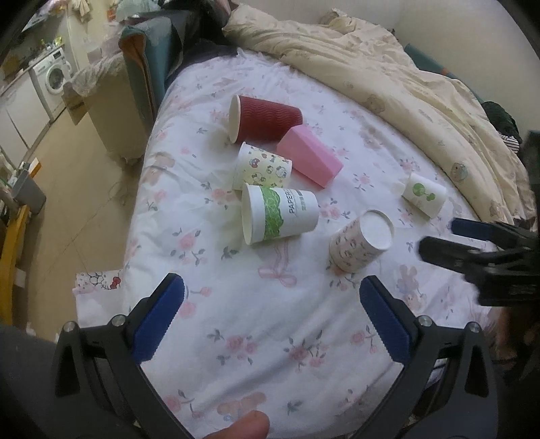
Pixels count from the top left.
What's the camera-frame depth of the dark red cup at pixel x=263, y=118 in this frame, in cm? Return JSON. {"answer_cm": 30.1}
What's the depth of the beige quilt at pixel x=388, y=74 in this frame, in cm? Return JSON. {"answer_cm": 57.1}
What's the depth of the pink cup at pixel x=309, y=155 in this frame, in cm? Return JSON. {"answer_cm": 29.1}
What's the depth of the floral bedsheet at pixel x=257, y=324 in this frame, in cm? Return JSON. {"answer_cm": 20.2}
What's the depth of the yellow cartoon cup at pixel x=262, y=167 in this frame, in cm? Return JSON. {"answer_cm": 25.3}
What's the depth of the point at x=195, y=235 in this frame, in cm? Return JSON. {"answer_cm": 24.6}
